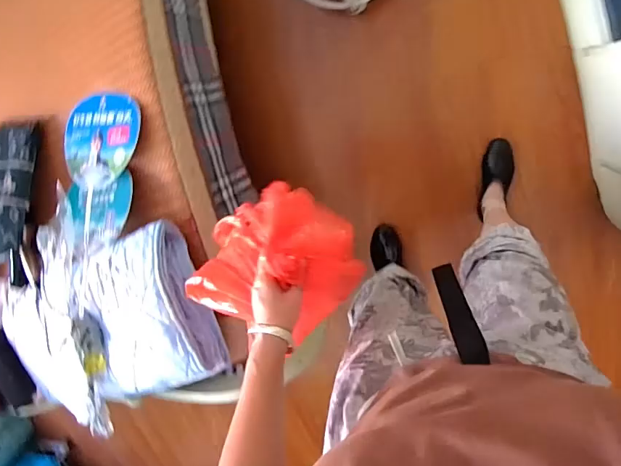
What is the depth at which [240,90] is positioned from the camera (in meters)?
1.369

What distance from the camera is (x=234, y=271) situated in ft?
2.117

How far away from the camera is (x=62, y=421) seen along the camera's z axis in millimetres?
2055

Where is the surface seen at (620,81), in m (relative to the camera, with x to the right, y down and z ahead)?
(0.626, -0.329, 0.721)

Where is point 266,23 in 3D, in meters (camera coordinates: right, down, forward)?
(-0.162, -0.622, 1.237)

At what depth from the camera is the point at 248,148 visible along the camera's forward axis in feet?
4.631

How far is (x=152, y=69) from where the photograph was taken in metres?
0.820

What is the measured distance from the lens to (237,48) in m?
1.321

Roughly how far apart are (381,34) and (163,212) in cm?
72.3

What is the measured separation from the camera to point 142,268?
790 millimetres

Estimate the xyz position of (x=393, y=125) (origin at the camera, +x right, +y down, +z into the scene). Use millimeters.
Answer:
(218, -290, 1161)

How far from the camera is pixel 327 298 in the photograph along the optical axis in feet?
2.055

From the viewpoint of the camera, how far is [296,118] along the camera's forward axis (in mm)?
1280
